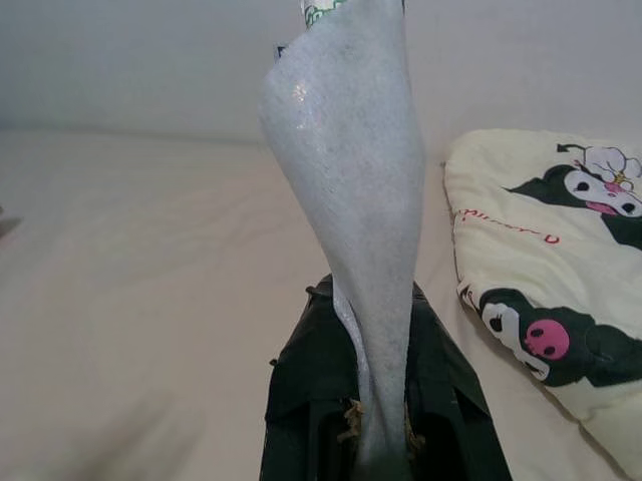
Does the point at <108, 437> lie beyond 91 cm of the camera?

no

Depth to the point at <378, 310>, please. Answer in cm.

6.6 cm

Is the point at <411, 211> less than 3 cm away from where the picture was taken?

no

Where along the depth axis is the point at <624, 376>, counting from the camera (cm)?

35.9 cm

